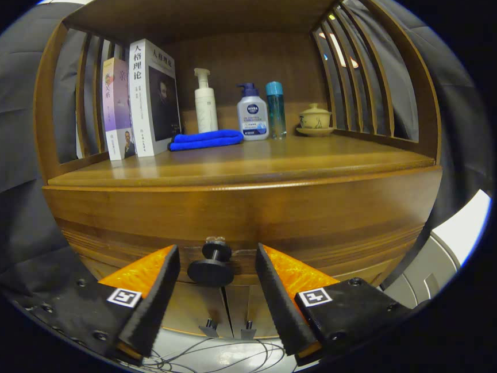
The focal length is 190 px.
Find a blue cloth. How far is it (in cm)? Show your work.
Pixel: (220, 138)
Endpoints: (170, 143), (242, 135)
Size in pixels = sqrt((242 - 170)^2 + (143 - 135)^2) = 72 px
Actual size: about 13.2 cm
Depth = focal length * actual size / size in pixels = 190 * 13.2 / 72 = 34.8 cm
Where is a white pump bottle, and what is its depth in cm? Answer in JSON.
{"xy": [205, 92], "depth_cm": 35.9}
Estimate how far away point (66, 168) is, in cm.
24.0
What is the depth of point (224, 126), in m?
0.472
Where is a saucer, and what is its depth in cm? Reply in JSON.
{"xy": [312, 132], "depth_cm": 36.1}
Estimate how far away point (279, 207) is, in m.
0.142
